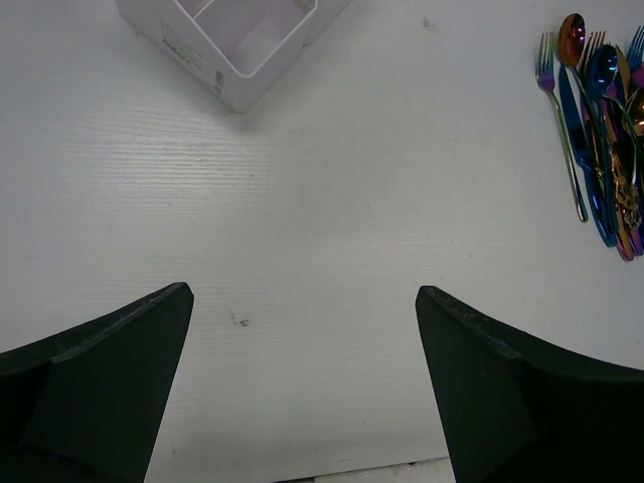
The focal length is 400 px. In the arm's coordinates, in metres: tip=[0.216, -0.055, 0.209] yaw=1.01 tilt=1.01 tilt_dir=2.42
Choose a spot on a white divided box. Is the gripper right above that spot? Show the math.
White divided box: pixel (237, 44)
Where the gripper would land: (254, 289)
Error right in the image ≈ -0.022 m
Error up in the image ≈ 0.218 m
Image right, in the arm's axes = (cos(yaw), sin(yaw)) = (cos(1.01), sin(1.01)) = (0.532, 0.847)
Image up, in the arm's axes = (-sin(yaw), cos(yaw)) = (-0.847, 0.532)
Move = error right × image right + error up × image up = -0.022 × (0.532, 0.847) + 0.218 × (-0.847, 0.532) = (-0.196, 0.097) m
New position = tip + move = (0.216, -0.055) + (-0.196, 0.097) = (0.020, 0.042) m
Length of the move = √((-0.196)² + 0.097²) = 0.219 m
Lined up (within 0.02 m)? 0.219 ≥ 0.02, so no
